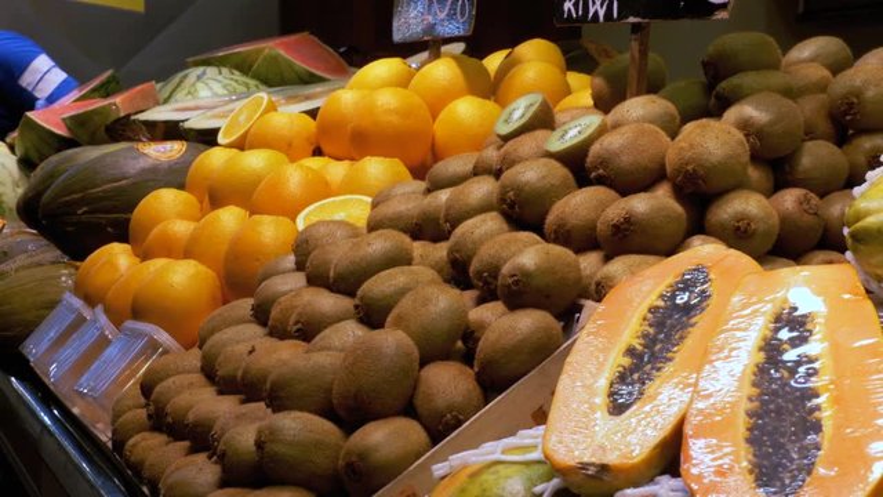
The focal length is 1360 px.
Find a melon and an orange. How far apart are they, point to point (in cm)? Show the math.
Melon: pixel (280, 60), depth ≈ 197.1 cm
Orange: pixel (178, 298), depth ≈ 117.3 cm
Offset in the image plane ≈ 31.5 cm
Depth offset = 197.1 - 117.3 = 79.8 cm
Straight-line distance = sqrt(offset in the image plane^2 + depth offset^2) = sqrt(31.5^2 + 79.8^2) = 85.8 cm
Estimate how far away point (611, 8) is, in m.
1.046
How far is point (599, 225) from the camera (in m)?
0.934
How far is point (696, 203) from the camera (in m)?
0.939
